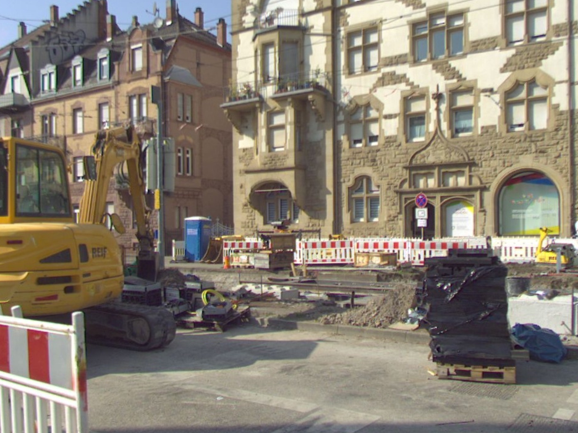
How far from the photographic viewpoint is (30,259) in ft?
20.6

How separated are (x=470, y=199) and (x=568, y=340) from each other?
2202 cm

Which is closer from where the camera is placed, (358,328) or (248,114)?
(358,328)

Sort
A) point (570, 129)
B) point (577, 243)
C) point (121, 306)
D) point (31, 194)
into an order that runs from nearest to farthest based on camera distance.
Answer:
point (31, 194) → point (121, 306) → point (577, 243) → point (570, 129)

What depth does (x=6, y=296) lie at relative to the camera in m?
6.20

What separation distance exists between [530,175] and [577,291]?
69.6ft

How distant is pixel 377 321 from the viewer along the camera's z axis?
857 cm

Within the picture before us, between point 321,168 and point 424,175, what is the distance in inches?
214

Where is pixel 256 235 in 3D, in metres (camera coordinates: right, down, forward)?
(-1.85, 1.01, 34.46)

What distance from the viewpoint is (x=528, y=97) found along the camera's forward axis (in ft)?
88.9

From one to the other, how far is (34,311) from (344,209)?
26082mm

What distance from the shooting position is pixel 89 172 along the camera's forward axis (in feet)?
28.9

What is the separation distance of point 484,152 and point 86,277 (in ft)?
78.5

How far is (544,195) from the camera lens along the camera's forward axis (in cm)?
2715

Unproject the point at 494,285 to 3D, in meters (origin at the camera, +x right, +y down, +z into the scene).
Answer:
(5.42, 1.78, 16.73)

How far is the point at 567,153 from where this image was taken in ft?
85.3

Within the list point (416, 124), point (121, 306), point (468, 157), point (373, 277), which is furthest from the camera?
point (416, 124)

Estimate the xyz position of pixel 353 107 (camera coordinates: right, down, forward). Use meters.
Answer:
(3.23, -5.36, 31.54)

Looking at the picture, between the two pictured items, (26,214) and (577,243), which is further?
(577,243)

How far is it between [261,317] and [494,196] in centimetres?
2050

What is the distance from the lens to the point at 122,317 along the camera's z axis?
300 inches

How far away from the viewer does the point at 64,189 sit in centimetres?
777
